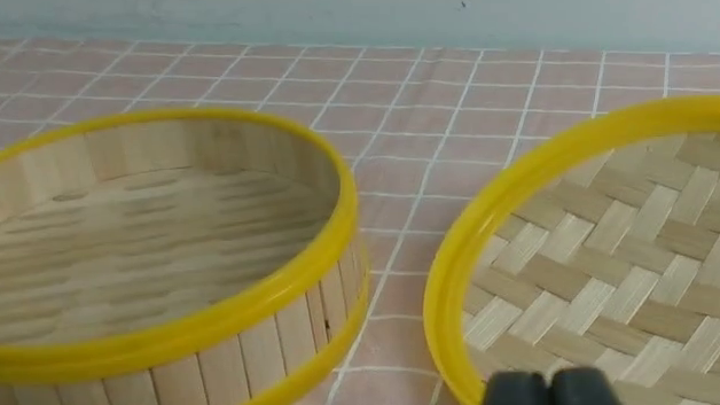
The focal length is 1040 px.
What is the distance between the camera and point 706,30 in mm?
780

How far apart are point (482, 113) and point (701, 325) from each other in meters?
0.301

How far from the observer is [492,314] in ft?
1.716

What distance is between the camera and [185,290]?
0.543 m

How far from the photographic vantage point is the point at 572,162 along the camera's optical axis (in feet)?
1.853

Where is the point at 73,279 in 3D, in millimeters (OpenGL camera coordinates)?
(-147, -40, -571)

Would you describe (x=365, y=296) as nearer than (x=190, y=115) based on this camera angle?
Yes

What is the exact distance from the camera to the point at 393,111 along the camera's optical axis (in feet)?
2.499

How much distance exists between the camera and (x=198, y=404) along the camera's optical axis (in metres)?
0.477

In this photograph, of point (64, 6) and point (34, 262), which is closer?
point (34, 262)

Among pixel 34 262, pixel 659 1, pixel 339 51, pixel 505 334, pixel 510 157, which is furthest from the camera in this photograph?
pixel 339 51

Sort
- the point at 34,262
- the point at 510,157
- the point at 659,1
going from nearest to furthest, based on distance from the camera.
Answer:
1. the point at 34,262
2. the point at 510,157
3. the point at 659,1

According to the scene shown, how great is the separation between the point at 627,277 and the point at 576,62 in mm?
319

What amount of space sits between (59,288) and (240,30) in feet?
1.291

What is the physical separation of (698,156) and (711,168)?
0.034ft

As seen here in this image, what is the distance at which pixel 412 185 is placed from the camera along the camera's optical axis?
665 mm

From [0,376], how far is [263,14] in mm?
495

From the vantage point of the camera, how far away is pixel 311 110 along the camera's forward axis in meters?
0.778

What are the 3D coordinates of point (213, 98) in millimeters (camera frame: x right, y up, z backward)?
(-111, 80, -819)

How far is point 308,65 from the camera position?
852 millimetres

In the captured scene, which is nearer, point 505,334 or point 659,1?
point 505,334

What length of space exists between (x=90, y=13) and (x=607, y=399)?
893mm

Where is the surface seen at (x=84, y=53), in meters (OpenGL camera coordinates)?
(-0.232, 0.127, -0.927)
